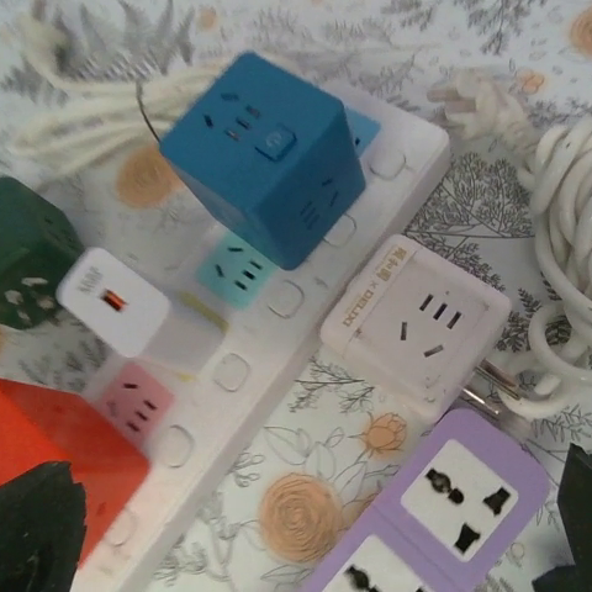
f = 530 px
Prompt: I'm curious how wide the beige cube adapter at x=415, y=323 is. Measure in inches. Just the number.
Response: 2.3

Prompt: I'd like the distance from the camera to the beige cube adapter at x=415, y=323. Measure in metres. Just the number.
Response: 0.205

